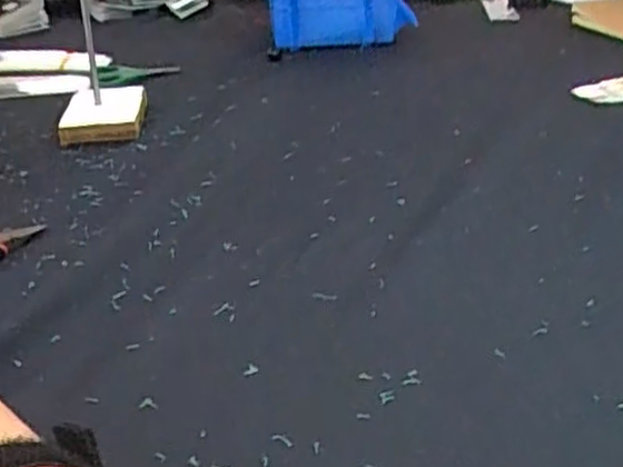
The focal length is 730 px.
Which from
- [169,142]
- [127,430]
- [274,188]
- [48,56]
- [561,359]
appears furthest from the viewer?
[48,56]

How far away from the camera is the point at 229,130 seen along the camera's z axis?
0.66 metres

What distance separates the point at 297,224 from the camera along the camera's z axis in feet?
1.71

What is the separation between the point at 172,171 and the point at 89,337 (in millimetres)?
218

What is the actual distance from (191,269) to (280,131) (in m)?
0.23

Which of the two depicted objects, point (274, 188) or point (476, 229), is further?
point (274, 188)

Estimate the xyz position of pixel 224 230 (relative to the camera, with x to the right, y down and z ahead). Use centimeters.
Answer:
(-6.2, -0.2, 51.5)

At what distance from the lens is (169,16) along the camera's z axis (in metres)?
1.06

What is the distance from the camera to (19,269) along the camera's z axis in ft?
1.55

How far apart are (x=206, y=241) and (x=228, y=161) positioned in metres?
0.12

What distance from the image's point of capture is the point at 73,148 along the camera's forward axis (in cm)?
64.4

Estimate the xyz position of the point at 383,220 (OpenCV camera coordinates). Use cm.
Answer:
(5.1, -0.9, 52.1)

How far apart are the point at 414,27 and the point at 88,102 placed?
0.41m

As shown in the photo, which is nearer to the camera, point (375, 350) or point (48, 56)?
point (375, 350)

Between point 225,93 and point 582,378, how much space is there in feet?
1.70

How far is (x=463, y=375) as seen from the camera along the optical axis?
1.235 feet

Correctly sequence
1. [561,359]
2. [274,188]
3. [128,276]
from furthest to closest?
[274,188] → [128,276] → [561,359]

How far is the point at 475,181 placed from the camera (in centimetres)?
56.1

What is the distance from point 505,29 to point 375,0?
0.23 meters

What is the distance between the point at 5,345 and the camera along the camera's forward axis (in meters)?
0.40

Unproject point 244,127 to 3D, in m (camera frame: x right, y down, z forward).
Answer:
(-0.062, -0.097, 0.673)

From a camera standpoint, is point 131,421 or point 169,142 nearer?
point 131,421

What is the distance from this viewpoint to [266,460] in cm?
33.0
